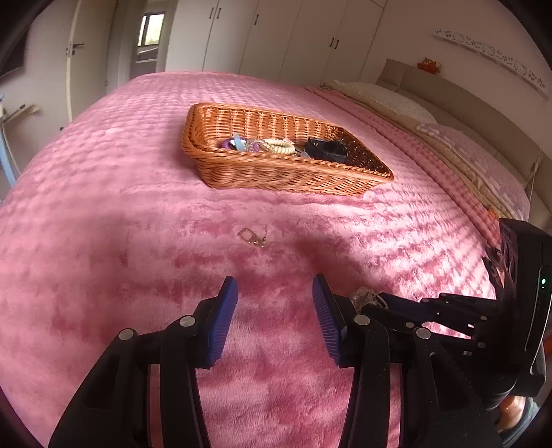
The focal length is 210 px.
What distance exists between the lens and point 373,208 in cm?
30.5

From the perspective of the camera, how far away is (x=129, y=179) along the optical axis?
0.686ft

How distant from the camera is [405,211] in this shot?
1.115 feet

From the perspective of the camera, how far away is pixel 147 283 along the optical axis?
0.138 metres

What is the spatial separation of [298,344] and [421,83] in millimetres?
1968

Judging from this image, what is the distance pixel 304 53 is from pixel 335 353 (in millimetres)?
2393

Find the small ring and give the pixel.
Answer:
[250, 237]

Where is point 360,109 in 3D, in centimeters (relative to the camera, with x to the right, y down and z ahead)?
(48.5, -68.5, 101.4)

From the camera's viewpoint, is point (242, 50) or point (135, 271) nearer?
point (135, 271)

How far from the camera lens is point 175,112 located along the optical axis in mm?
385

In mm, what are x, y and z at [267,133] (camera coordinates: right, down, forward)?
(-14, -166, 349)

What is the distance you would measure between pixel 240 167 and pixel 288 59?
7.104 feet

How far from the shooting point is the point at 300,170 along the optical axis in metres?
0.214

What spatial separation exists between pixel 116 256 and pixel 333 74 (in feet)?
8.379

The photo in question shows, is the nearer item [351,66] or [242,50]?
[242,50]

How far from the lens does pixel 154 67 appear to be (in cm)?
255.2

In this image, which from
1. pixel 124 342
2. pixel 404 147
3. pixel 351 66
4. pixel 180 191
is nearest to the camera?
pixel 124 342

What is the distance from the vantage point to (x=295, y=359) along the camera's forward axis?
129 millimetres
